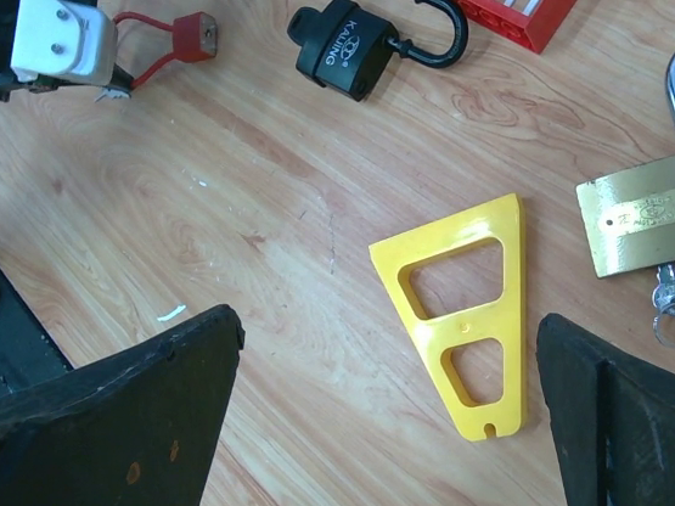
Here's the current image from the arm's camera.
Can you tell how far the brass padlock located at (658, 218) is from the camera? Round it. 25 cm.
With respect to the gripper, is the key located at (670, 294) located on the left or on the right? Right.
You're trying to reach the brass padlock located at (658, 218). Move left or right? Right.
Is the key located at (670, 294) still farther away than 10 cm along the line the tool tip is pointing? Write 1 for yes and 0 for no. 0
